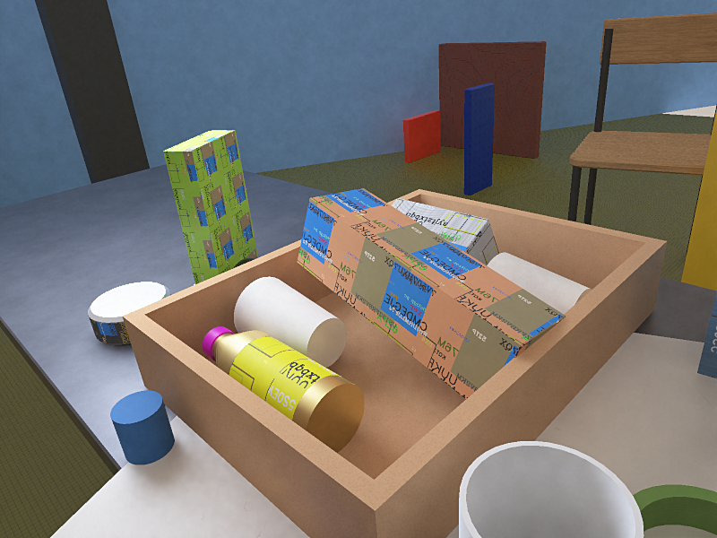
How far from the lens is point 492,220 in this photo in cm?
62.5

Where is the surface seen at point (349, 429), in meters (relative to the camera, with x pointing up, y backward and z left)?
(-0.119, -0.401, 0.006)

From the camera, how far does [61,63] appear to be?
2457mm

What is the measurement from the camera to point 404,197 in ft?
2.23

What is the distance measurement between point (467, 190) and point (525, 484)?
2715 millimetres

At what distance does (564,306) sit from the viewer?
0.46 meters

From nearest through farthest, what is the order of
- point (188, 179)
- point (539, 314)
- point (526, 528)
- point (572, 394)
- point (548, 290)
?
point (526, 528) → point (539, 314) → point (572, 394) → point (548, 290) → point (188, 179)

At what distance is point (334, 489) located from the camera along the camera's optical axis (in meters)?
0.29

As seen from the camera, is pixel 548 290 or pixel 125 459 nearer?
pixel 125 459

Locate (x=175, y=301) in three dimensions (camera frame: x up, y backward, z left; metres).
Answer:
(-0.029, -0.480, 0.163)

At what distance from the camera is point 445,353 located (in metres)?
0.41

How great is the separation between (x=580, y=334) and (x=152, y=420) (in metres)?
0.33

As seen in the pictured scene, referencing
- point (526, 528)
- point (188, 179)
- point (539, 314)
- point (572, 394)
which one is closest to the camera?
point (526, 528)

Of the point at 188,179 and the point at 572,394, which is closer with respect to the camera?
the point at 572,394

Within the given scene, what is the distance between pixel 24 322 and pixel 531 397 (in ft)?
1.87

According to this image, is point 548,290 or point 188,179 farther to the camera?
point 188,179

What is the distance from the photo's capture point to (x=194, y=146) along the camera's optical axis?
0.58 m

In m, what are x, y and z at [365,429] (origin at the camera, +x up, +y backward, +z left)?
(-0.124, -0.417, -0.005)

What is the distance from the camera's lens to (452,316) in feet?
1.30

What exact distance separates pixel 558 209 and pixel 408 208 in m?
2.22

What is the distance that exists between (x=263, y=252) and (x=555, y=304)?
1.393 ft

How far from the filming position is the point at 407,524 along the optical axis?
0.29 meters

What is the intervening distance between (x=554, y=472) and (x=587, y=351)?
7.30 inches
